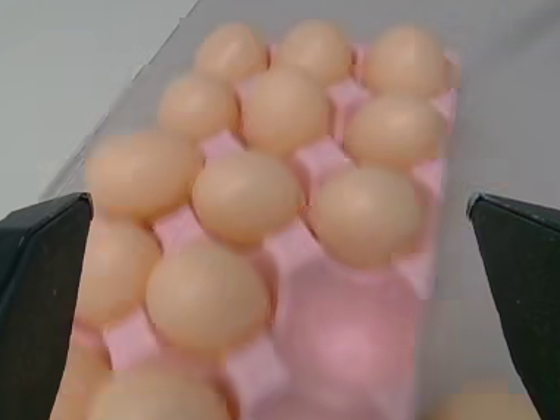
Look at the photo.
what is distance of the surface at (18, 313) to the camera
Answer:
2.7 in
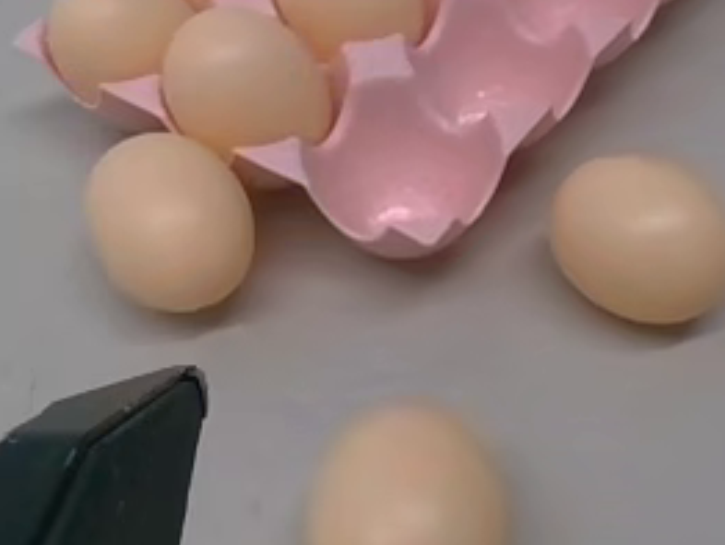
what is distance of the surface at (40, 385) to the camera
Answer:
10.0 in
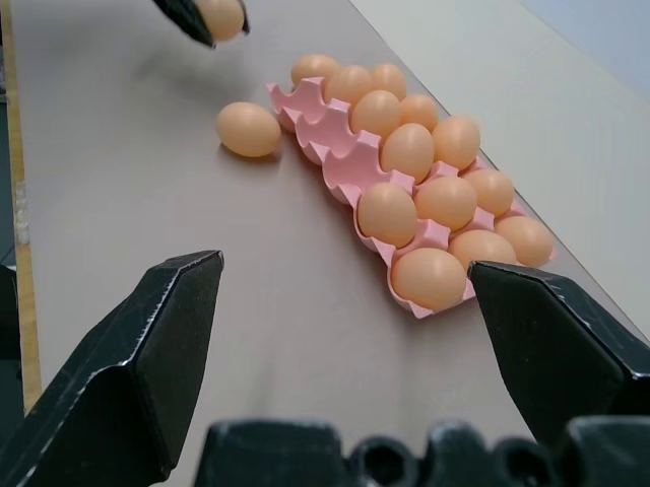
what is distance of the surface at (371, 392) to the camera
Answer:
8.7 in
